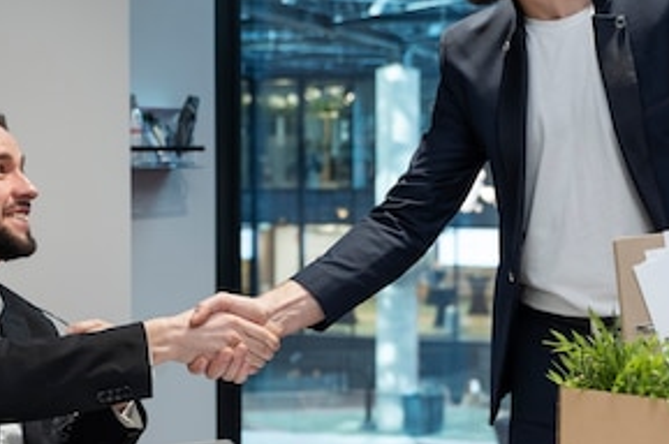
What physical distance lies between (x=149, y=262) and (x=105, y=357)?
2.25 m

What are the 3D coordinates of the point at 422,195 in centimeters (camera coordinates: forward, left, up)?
(241, -15, 4)

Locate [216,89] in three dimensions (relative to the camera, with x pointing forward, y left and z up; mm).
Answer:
(4317, 352, 397)

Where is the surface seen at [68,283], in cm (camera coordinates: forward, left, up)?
(359, 66, -15)

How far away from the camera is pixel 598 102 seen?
2.20 metres

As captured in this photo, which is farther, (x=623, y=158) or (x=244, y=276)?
(x=244, y=276)

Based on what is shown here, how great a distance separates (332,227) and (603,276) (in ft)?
6.92

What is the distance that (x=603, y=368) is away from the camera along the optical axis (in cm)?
153

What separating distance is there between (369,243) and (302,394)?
2010 mm

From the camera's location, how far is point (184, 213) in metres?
4.27

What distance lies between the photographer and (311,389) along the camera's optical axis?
429 cm

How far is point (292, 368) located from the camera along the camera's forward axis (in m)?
4.31

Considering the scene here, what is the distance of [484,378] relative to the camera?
4.00 metres

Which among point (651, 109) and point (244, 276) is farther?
point (244, 276)

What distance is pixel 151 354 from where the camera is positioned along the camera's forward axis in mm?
2064

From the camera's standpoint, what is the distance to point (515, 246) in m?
2.21

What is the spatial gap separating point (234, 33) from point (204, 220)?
1.87 ft

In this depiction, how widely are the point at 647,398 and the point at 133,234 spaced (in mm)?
2797

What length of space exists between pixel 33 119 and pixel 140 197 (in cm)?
72

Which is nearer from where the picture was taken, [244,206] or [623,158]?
[623,158]

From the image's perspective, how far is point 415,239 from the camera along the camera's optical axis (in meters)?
2.40
